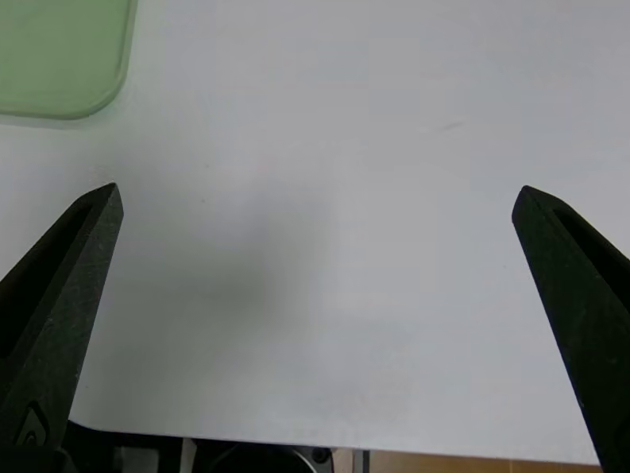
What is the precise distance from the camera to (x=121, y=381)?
0.880 ft

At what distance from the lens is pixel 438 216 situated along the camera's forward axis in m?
0.309

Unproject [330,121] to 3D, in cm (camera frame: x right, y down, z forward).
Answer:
(0.9, -6.9, 31.0)

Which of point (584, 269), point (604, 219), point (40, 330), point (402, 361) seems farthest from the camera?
point (604, 219)

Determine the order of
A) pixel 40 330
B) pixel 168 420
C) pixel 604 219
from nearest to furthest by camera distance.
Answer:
pixel 40 330 < pixel 168 420 < pixel 604 219

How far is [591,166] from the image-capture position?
1.078ft

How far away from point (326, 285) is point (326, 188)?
56 mm

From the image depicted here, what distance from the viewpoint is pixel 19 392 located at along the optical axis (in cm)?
6.7

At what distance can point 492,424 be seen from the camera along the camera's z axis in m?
0.292

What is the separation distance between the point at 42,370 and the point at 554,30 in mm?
366

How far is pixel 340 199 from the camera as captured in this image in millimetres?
303

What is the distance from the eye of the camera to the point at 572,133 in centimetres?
33.1

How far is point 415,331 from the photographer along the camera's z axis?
0.295 meters

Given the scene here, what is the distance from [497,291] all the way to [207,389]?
0.566ft

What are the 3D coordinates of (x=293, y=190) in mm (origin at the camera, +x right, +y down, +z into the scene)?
(-13, -27, 300)

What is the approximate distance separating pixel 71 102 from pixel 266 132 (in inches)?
4.56

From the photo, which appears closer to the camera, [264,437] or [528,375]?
[264,437]

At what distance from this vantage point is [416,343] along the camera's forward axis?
294mm

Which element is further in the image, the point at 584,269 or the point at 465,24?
the point at 465,24

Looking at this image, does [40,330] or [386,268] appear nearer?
[40,330]

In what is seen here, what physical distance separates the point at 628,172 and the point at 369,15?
7.34 inches

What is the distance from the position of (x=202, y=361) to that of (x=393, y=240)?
12.7 centimetres

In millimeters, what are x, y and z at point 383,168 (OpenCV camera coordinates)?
(40, -40, 309)
